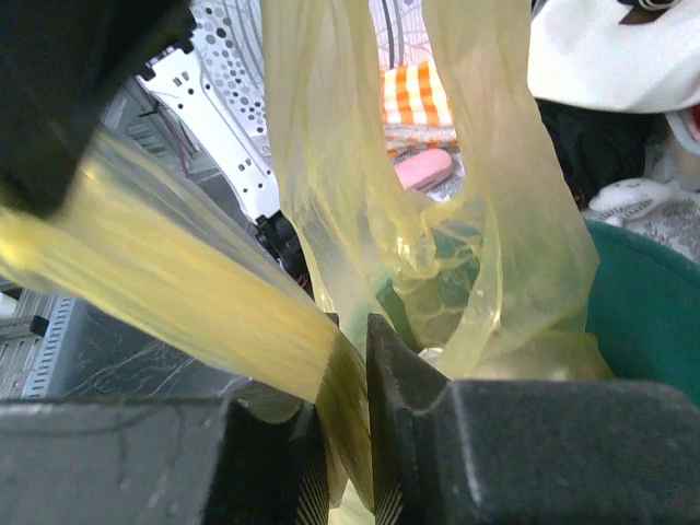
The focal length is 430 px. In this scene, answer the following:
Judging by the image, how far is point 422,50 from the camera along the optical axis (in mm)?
722

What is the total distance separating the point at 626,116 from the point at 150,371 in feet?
2.46

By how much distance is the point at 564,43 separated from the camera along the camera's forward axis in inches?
23.92

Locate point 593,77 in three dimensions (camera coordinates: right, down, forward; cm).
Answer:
(32.6, -25.9, 56.7)

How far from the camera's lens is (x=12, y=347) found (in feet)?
2.33

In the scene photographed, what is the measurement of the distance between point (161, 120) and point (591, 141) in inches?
28.09

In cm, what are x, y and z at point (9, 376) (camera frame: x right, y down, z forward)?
(-55.3, 17.4, 67.7)

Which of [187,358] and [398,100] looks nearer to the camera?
[187,358]

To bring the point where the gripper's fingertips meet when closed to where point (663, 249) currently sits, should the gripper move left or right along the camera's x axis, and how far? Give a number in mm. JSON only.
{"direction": "right", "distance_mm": 194}

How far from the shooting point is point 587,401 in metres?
0.03

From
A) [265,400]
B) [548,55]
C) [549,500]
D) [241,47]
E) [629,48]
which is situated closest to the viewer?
[549,500]

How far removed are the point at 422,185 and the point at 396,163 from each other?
2.50 inches

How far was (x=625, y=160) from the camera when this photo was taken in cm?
55.9

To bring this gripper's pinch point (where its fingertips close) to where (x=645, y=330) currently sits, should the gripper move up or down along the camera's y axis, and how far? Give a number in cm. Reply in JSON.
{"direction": "down", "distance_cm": 2.6}

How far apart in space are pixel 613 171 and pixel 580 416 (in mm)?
637

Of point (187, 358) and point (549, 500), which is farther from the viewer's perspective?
point (187, 358)

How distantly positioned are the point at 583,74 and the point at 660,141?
0.14 metres

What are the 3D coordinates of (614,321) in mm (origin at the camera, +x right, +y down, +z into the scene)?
(200, 40, 321)

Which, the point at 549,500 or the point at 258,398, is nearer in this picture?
the point at 549,500

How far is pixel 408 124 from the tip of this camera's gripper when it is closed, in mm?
573

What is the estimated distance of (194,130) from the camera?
42.8 centimetres

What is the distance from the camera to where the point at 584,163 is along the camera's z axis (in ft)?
1.83

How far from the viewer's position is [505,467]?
0.101 feet

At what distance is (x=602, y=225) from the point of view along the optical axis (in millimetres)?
282

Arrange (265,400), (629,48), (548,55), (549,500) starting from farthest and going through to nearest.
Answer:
(548,55)
(629,48)
(265,400)
(549,500)

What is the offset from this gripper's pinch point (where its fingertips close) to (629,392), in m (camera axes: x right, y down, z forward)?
(0.023, -0.008, -0.114)

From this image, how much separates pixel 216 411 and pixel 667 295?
319mm
